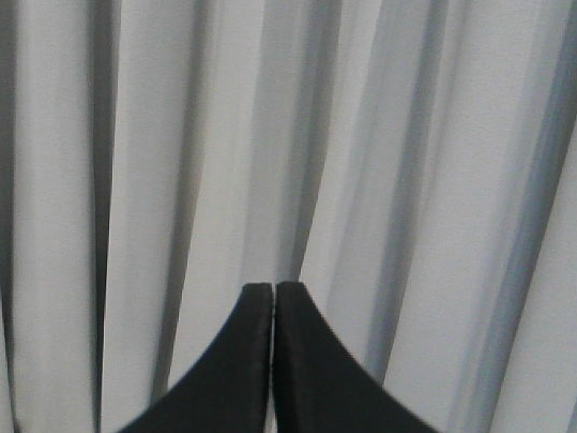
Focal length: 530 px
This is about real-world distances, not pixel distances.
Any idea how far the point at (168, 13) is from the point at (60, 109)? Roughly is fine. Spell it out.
fifteen centimetres
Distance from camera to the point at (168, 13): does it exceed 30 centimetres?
yes
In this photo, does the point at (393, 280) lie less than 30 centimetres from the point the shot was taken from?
no
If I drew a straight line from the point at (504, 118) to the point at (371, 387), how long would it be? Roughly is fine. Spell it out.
forty-seven centimetres
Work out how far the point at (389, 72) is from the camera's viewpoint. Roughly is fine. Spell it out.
fifty centimetres
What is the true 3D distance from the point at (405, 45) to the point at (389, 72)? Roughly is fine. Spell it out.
three centimetres
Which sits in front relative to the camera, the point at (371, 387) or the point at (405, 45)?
the point at (371, 387)
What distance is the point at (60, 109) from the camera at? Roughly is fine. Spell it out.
fifty-three centimetres
